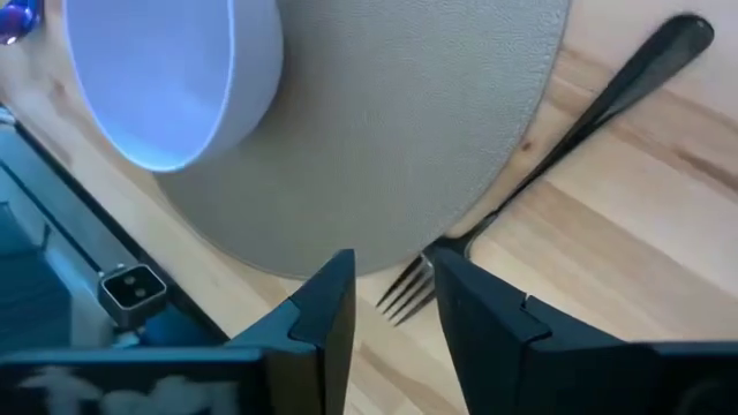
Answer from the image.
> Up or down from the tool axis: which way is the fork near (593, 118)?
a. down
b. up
b.
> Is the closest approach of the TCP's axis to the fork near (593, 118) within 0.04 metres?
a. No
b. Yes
a.
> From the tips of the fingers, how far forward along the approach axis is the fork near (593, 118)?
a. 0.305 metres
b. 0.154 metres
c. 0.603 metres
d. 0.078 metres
d.
